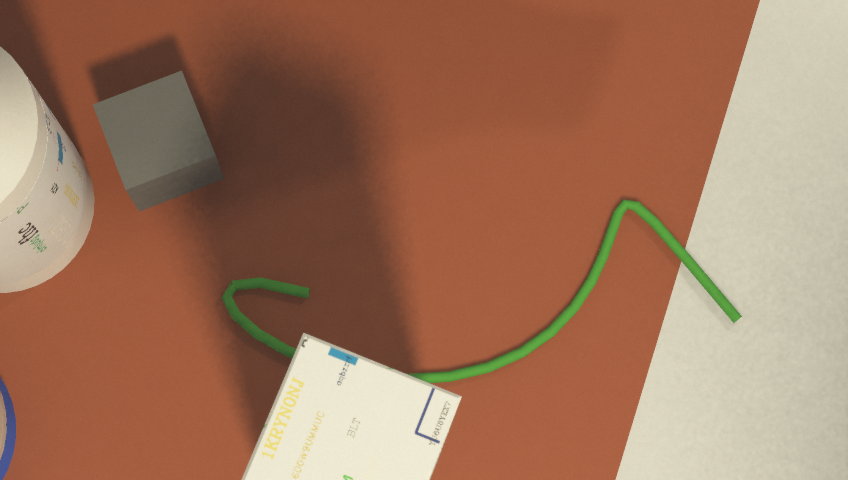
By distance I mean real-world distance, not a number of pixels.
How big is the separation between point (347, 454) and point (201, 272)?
0.672ft

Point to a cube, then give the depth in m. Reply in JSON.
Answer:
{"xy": [158, 141], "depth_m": 0.548}

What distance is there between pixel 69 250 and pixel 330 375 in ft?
0.674

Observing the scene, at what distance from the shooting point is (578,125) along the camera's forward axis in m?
0.584

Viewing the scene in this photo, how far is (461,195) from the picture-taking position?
1.897 ft

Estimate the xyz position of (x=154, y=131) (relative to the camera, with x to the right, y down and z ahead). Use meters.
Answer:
(-0.088, -0.035, 0.548)

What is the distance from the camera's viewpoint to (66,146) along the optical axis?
528 millimetres

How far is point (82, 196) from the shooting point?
552mm

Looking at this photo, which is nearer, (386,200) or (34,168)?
(34,168)

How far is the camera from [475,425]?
56.2 cm

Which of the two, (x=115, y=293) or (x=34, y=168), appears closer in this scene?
(x=34, y=168)

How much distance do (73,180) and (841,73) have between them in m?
0.267

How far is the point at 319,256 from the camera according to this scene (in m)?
0.572

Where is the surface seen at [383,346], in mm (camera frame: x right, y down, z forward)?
(-14, 36, 566)

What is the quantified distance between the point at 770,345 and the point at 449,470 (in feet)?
0.383

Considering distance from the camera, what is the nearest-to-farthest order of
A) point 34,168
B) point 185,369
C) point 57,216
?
1. point 34,168
2. point 57,216
3. point 185,369

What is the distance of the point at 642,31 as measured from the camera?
592 mm

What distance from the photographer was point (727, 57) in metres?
0.591
